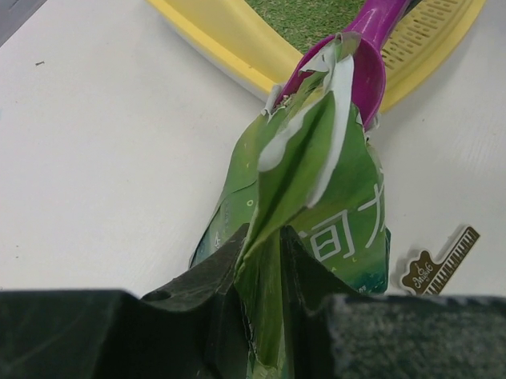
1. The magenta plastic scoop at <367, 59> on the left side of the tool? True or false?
False
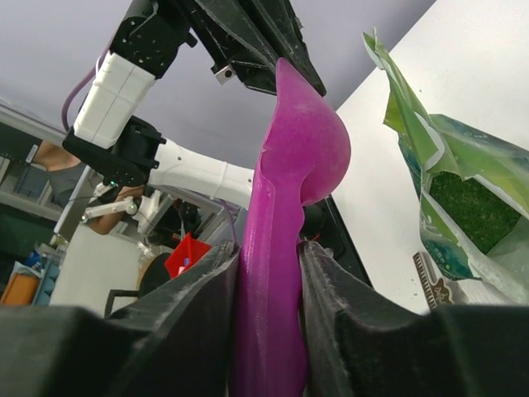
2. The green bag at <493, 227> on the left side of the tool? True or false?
False
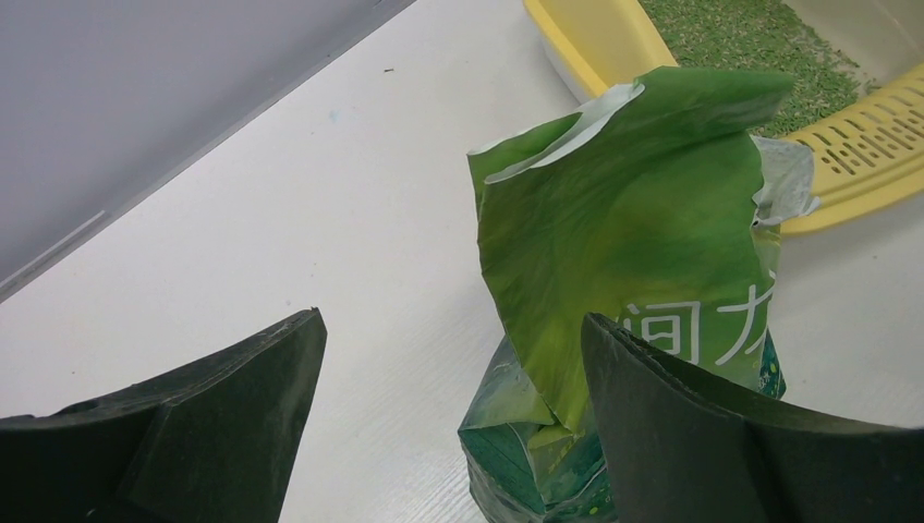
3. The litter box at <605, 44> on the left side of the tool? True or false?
False
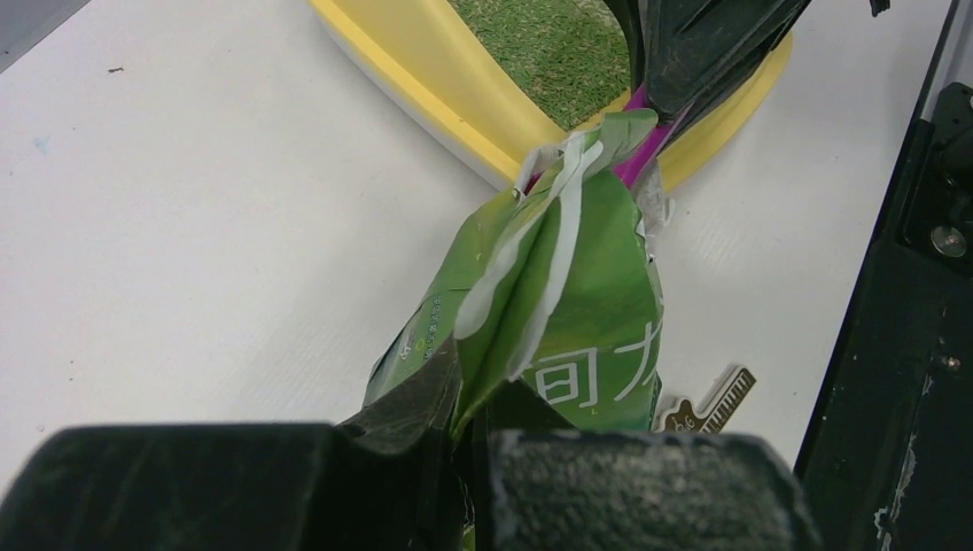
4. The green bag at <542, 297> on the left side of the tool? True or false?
False
